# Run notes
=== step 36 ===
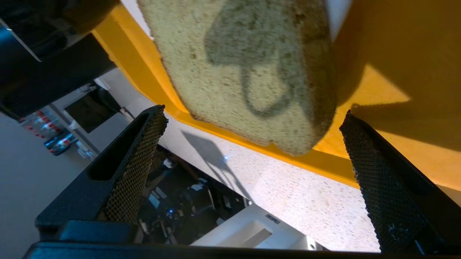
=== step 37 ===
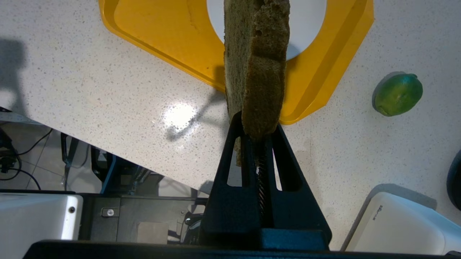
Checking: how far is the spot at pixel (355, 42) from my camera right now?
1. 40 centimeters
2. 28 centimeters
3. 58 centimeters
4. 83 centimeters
1.
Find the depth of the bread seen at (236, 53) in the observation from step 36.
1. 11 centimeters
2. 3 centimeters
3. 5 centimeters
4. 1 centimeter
1.
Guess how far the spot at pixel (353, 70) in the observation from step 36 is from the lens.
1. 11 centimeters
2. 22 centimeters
1.
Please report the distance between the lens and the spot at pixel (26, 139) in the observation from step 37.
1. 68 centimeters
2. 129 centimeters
2.
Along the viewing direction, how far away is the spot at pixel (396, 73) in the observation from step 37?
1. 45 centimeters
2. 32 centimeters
1.
